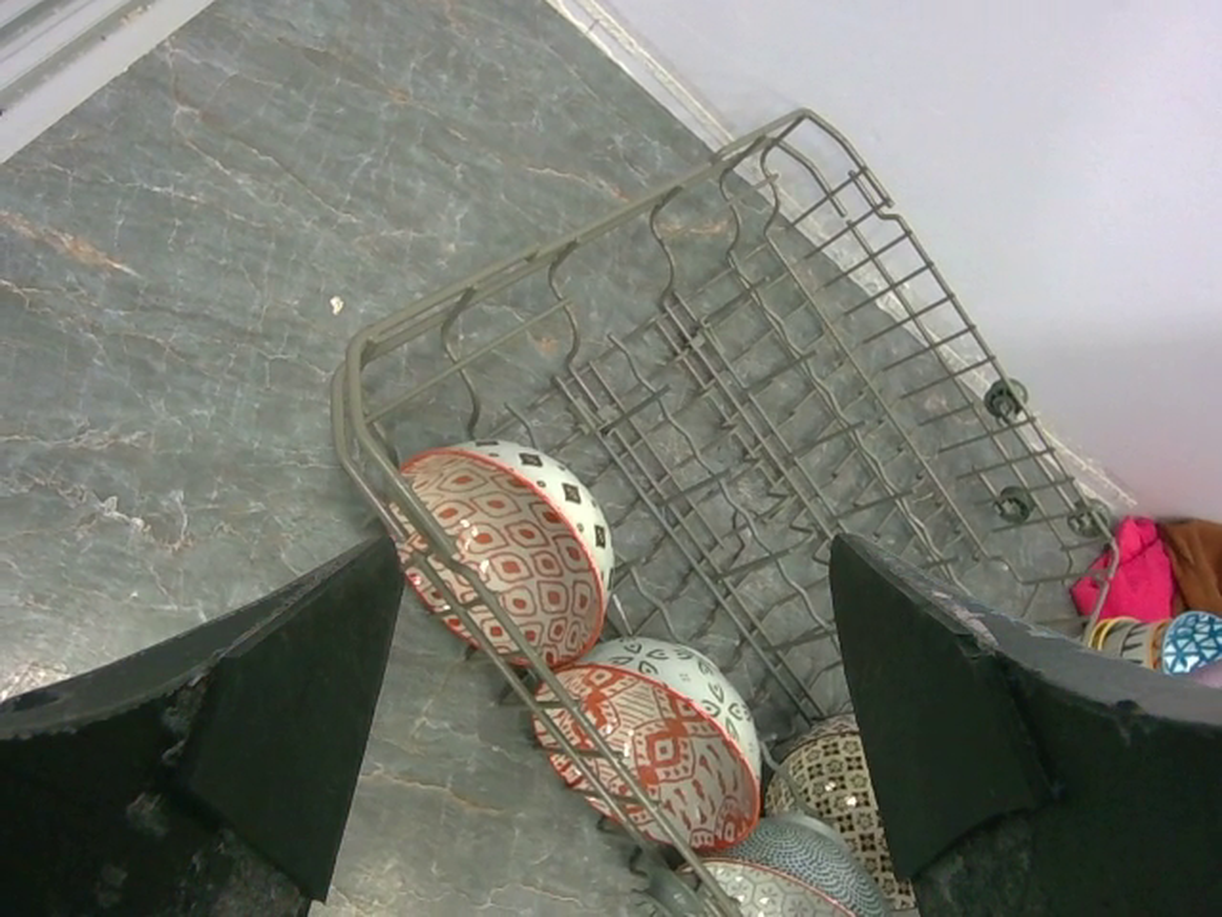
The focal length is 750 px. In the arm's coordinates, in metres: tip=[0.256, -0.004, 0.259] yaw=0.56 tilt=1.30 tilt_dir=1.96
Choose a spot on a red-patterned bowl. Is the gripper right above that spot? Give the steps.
Red-patterned bowl: pixel (524, 524)
Spot straight below the gripper: (329, 667)
Offset right in the picture ≈ 0.059 m
Offset up in the picture ≈ 0.059 m
Picture right, in the arm's axes = (cos(yaw), sin(yaw)) = (cos(0.56), sin(0.56)) = (0.847, 0.531)
Picture up, in the arm's axes = (-sin(yaw), cos(yaw)) = (-0.531, 0.847)
Move = offset right × picture right + offset up × picture up = 0.059 × (0.847, 0.531) + 0.059 × (-0.531, 0.847) = (0.019, 0.081) m
Target = tip + move = (0.256, -0.004) + (0.019, 0.081) = (0.275, 0.077) m
Length of the move = √(0.019² + 0.081²) = 0.083 m
Lined up (within 0.02 m)? 0.083 ≥ 0.02, so no
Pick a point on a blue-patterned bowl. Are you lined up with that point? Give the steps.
Blue-patterned bowl: pixel (795, 845)
Spot straight below the gripper: (329, 667)
Offset right in the picture ≈ 0.195 m
Offset up in the picture ≈ -0.079 m
Picture right, in the arm's axes = (cos(yaw), sin(yaw)) = (cos(0.56), sin(0.56)) = (0.847, 0.531)
Picture up, in the arm's axes = (-sin(yaw), cos(yaw)) = (-0.531, 0.847)
Move = offset right × picture right + offset up × picture up = 0.195 × (0.847, 0.531) + (-0.079) × (-0.531, 0.847) = (0.207, 0.037) m
Target = tip + move = (0.256, -0.004) + (0.207, 0.037) = (0.463, 0.033) m
Length of the move = √(0.207² + 0.037²) = 0.210 m
Lined up (within 0.02 m)? 0.210 ≥ 0.02, so no
